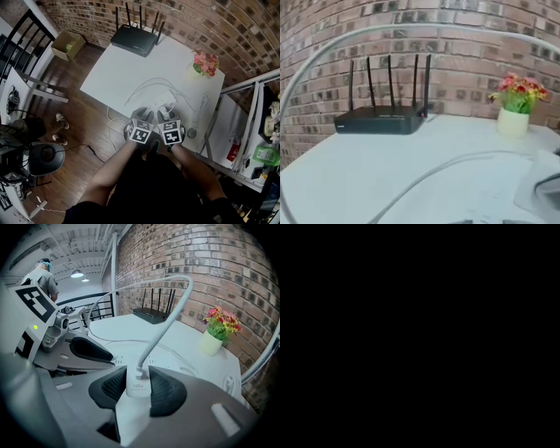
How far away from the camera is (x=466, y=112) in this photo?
1.808 feet

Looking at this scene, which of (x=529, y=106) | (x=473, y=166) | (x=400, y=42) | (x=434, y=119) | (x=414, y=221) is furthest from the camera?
(x=400, y=42)

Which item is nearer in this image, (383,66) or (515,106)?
(515,106)

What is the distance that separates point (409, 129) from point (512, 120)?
0.938 feet

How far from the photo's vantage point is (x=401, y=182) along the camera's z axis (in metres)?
0.193

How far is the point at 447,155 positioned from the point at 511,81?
0.852ft

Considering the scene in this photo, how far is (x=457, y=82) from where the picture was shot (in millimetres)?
541

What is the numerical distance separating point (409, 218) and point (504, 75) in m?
0.557

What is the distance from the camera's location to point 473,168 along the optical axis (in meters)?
0.205

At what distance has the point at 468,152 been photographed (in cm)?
26.4

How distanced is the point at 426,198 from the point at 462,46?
530 millimetres

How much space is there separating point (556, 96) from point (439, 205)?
64.8cm

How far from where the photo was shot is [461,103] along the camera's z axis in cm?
55.1

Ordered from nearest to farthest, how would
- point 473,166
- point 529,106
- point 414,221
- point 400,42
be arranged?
point 414,221 → point 473,166 → point 529,106 → point 400,42

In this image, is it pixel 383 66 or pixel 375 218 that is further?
pixel 383 66

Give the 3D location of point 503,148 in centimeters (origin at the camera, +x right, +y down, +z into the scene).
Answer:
(19.4, 7.9, 27.2)

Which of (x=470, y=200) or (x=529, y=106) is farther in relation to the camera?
(x=529, y=106)

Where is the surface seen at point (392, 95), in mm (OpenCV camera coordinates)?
(-100, -64, 554)

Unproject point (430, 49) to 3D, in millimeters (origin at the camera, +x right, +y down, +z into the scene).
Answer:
(29, -244, 549)

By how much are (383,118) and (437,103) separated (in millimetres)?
262

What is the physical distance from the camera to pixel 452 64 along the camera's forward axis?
53.6 centimetres

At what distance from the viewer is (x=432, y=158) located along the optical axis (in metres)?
0.252

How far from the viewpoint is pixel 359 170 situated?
237 millimetres
